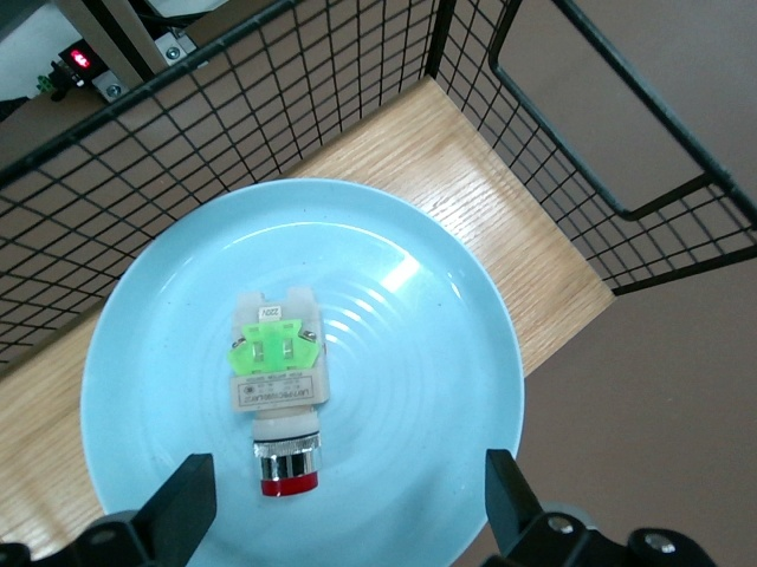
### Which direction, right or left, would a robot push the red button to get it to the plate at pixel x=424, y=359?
right

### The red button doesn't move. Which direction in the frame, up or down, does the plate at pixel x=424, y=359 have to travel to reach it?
down

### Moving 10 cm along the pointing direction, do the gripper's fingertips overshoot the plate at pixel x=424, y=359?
yep

